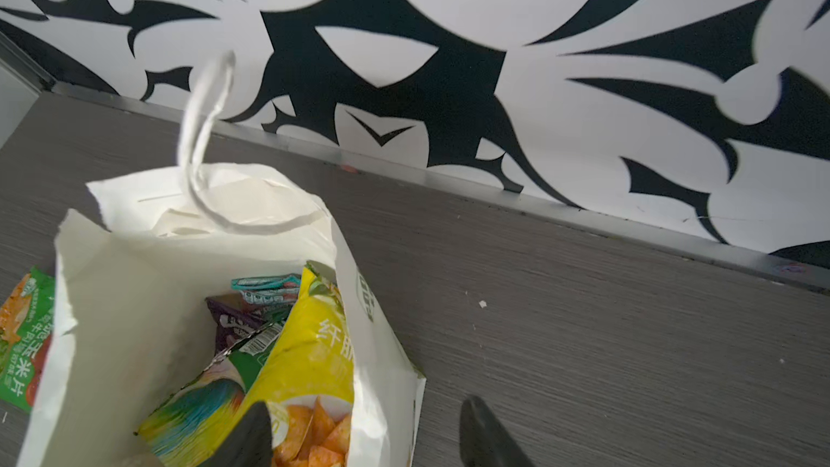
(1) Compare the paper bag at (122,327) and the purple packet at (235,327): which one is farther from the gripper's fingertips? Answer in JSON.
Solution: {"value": "purple packet"}
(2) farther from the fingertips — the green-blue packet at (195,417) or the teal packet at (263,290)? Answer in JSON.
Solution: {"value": "teal packet"}
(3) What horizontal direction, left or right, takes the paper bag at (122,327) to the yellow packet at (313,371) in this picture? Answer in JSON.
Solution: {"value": "right"}
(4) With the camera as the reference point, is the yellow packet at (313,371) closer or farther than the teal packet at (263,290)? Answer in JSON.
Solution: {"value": "closer"}
